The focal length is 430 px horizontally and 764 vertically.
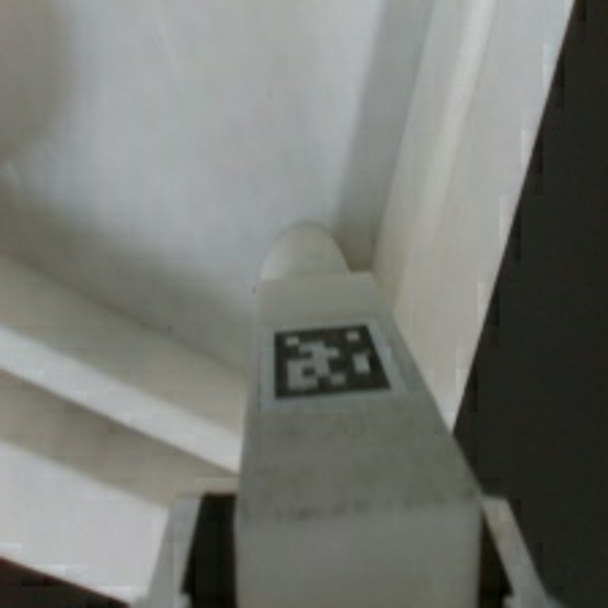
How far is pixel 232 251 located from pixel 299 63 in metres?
0.038

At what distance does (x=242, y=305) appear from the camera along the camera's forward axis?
13.5 centimetres

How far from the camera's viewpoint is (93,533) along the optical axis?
118 millimetres

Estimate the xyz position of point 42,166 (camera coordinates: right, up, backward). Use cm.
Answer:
(-7.5, 2.1, -12.2)

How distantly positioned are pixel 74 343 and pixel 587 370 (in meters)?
0.177

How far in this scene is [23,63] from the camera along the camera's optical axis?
11.8cm

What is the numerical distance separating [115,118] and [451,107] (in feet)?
0.305

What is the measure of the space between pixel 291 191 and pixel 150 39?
47 mm

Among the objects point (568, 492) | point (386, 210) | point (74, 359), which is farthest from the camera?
point (568, 492)

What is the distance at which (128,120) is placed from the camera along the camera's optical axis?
0.406ft

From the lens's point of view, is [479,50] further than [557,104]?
No

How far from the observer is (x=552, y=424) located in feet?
0.552

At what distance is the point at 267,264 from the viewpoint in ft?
0.429

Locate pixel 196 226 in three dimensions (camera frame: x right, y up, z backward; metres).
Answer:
(-0.034, 0.012, -0.131)

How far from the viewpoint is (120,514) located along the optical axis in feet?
0.387

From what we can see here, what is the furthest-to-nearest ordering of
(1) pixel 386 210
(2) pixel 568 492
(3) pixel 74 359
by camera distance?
(2) pixel 568 492
(1) pixel 386 210
(3) pixel 74 359

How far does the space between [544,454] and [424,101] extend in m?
0.101

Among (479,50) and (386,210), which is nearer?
(479,50)

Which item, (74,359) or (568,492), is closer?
(74,359)

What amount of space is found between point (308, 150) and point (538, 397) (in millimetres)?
105

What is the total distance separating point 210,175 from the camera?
5.10 inches

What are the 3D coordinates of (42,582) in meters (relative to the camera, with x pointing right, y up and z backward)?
(-0.090, -0.054, -0.145)

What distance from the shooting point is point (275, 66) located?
0.128 m
